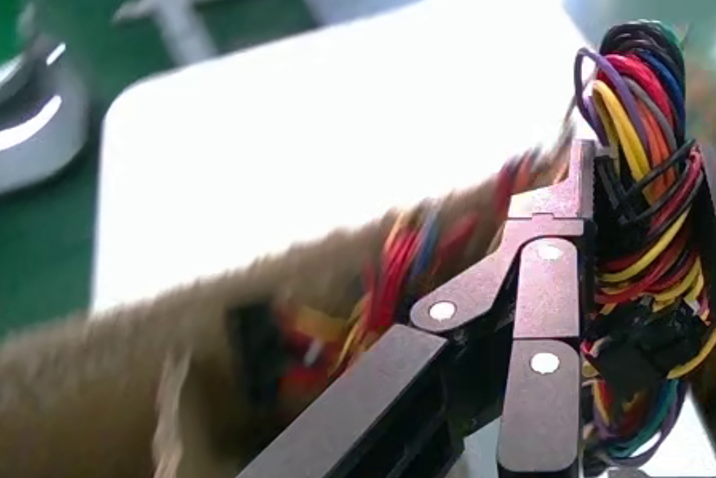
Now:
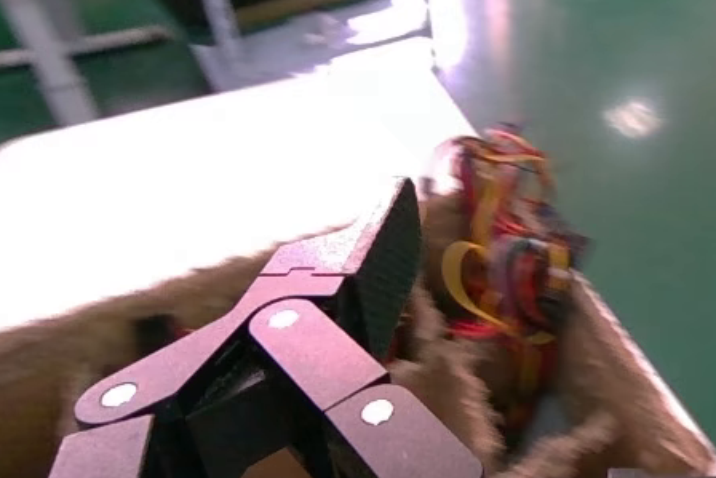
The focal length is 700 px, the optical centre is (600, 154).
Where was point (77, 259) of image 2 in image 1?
[196, 210]
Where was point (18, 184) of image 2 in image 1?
[144, 125]
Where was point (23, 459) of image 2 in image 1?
[131, 457]
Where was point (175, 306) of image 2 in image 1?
[281, 287]
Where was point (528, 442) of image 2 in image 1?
hidden
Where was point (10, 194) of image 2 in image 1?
[136, 134]
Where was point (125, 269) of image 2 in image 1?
[242, 221]
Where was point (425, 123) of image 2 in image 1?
[543, 58]
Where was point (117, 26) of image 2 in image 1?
out of view
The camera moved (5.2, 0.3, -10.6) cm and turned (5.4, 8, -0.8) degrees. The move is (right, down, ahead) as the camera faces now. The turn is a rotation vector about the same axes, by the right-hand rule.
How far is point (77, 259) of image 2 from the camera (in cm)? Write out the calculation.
Match in image 1: (196, 210)
Lens distortion: too large to triangulate
Estimated depth ~ 77.8 cm
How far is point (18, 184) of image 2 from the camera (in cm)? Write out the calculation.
Match in image 1: (144, 125)
Lens distortion: too large to triangulate
Estimated depth ~ 86.4 cm
